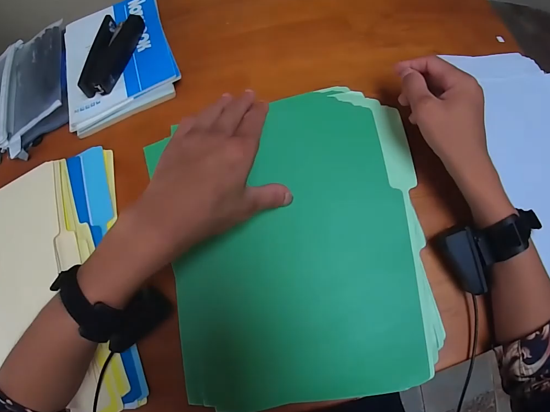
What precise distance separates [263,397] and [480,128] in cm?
33.0

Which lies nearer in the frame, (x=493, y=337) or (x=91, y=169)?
(x=493, y=337)

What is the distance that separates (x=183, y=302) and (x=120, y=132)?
0.701 feet

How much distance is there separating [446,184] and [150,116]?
1.109 feet

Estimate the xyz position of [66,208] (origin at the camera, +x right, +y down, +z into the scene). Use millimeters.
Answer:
(-241, -5, 339)

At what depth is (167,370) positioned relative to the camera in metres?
0.291

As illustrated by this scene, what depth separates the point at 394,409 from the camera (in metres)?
0.422

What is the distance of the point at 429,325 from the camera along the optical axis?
28.7 centimetres

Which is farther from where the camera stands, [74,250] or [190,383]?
[74,250]

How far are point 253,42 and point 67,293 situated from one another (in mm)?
341

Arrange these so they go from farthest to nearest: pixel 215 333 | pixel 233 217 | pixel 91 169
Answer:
pixel 91 169 → pixel 215 333 → pixel 233 217

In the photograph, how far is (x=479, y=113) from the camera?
0.268 metres

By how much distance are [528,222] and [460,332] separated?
0.440 feet

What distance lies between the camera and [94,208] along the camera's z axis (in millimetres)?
340

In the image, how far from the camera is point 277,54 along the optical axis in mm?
376

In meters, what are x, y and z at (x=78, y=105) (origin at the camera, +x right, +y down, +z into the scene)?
(-0.237, -0.134, 0.352)

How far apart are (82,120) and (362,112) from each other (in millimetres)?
324

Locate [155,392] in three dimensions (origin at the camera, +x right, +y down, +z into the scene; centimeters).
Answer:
(-12.2, 18.6, 28.7)

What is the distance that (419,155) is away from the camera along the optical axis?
0.338 meters

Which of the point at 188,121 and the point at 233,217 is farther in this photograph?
the point at 188,121

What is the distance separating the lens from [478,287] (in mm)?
281

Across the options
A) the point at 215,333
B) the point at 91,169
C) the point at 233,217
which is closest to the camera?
the point at 233,217

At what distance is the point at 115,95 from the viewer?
35.5 cm
